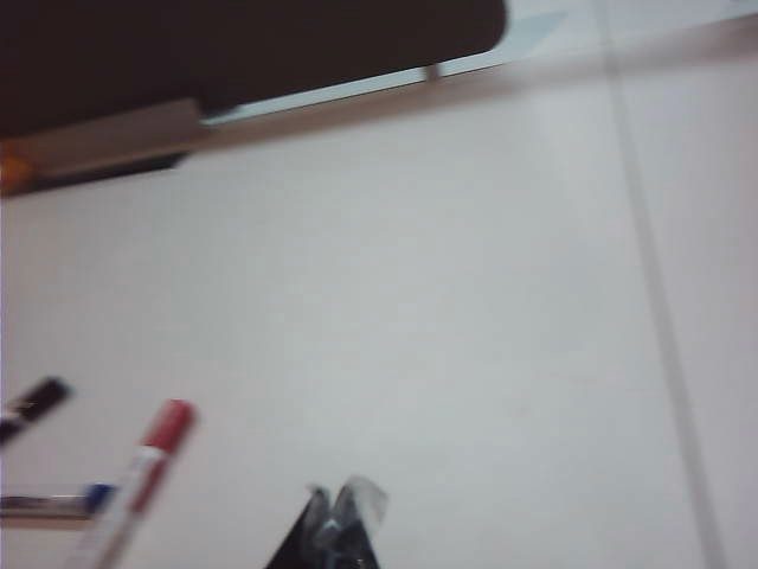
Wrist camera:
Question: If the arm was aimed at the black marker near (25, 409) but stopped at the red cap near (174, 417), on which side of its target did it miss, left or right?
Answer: right

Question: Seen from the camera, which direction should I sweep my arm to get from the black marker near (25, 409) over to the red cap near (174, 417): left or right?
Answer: right

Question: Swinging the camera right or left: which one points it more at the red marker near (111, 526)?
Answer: left

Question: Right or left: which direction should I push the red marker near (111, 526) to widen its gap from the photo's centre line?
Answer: left

